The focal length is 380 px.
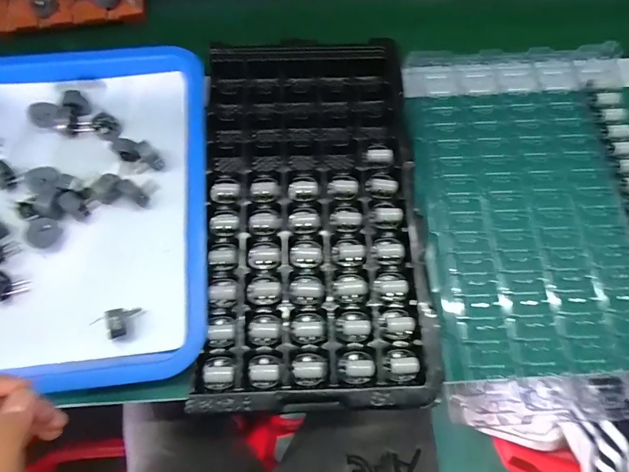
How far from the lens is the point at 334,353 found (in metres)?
0.309

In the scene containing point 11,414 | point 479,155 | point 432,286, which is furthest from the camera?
point 479,155

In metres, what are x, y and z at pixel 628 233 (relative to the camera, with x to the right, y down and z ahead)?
(0.295, -0.002, 0.357)

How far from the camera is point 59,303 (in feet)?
1.211

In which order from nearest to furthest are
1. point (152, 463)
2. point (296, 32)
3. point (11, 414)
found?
point (11, 414) → point (152, 463) → point (296, 32)

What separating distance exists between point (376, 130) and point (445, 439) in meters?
0.797

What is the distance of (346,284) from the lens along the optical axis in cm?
33.2

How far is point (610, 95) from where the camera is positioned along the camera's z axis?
400mm

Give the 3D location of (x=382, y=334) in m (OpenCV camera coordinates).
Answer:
(0.058, 0.084, 0.323)

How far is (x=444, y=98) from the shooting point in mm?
401

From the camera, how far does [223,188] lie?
14.13 inches

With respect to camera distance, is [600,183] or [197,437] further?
[197,437]

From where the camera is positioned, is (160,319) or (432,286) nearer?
(432,286)

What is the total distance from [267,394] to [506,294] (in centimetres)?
22.5

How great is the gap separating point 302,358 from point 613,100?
1.348 feet

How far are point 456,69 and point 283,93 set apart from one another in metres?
0.190

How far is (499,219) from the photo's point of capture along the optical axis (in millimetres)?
363

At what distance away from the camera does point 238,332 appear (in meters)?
0.317

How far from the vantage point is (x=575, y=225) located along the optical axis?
0.358 meters

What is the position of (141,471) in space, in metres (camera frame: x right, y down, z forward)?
(-0.203, 0.276, 0.441)

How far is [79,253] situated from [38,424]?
0.561 feet

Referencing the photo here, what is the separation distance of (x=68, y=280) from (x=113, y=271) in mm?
42
